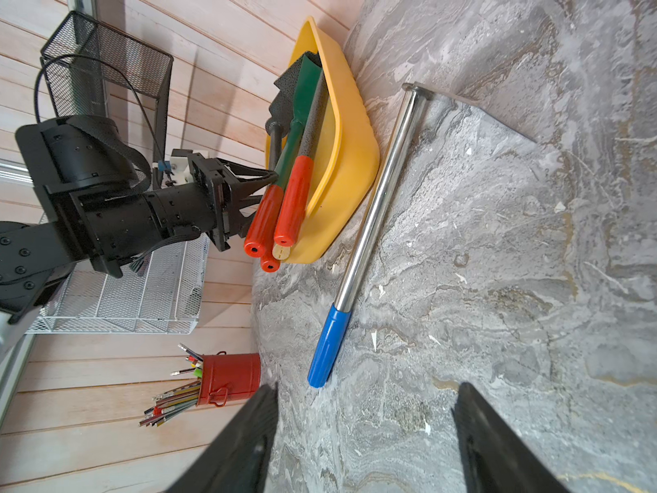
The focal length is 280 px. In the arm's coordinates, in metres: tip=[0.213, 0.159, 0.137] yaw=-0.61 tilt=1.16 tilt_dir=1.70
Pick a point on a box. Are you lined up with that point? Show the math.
Box: pixel (351, 141)
Spot straight below the gripper: (554, 372)
Offset right in the image ≈ -0.144 m
Offset up in the image ≈ 0.209 m
Image right, in the arm's axes = (cos(yaw), sin(yaw)) = (cos(-0.61), sin(-0.61)) = (0.820, -0.573)
Image up, in the arm's axes = (-sin(yaw), cos(yaw)) = (0.573, 0.820)
Move = offset right × image right + offset up × image up = -0.144 × (0.820, -0.573) + 0.209 × (0.573, 0.820) = (0.002, 0.254) m
New position = tip + move = (0.213, 0.159) + (0.002, 0.254) = (0.215, 0.413) m
Distance to move = √(0.002² + 0.254²) = 0.254 m
Lined up (within 0.02 m)? 0.254 ≥ 0.02, so no
